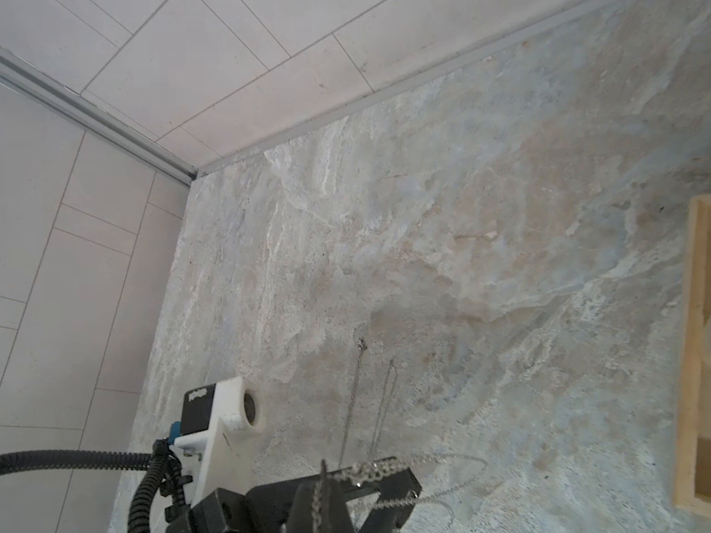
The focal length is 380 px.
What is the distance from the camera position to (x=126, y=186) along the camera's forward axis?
24.16 inches

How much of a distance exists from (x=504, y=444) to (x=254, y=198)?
0.416 m

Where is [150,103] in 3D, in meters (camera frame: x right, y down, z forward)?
(-0.309, -0.227, 0.541)

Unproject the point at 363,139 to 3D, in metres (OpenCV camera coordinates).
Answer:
(0.006, -0.133, 0.438)

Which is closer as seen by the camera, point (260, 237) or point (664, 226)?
point (664, 226)

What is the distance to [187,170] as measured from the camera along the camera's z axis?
27.05 inches

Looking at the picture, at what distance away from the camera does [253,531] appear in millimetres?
188

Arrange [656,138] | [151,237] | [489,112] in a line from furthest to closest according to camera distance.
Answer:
1. [151,237]
2. [489,112]
3. [656,138]

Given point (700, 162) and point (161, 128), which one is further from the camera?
point (161, 128)

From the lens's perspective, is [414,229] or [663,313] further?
[414,229]

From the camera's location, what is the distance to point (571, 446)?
9.91 inches

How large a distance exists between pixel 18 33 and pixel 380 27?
45.7 centimetres

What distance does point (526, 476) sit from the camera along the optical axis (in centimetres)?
25.9

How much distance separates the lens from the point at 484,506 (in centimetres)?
26.6

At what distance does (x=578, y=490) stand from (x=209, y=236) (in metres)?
0.525

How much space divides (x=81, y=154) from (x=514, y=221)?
24.72 inches

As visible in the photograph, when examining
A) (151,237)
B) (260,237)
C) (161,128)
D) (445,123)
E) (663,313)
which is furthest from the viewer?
(151,237)

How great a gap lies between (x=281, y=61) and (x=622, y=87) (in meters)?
0.333

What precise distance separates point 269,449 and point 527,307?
0.280 metres

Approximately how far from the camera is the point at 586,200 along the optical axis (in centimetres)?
29.2

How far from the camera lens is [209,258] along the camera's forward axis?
557 mm

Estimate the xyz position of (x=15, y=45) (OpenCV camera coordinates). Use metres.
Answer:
(-0.454, -0.275, 0.464)

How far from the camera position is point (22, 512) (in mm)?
469
